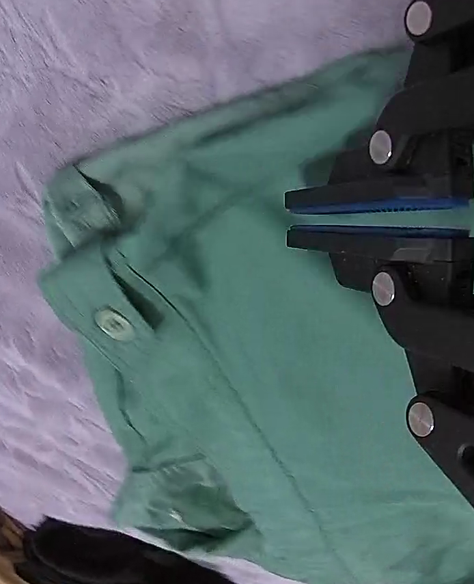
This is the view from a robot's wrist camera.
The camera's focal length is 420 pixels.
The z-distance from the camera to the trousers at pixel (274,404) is 18.5 cm.
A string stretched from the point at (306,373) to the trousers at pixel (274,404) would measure 2.3 cm.
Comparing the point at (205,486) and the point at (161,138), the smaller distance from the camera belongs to the point at (161,138).
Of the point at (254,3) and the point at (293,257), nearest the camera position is the point at (254,3).
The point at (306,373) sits 17.4 cm from the camera.
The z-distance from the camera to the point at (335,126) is 11.9 cm.
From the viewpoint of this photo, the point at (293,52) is 11.5 cm away.
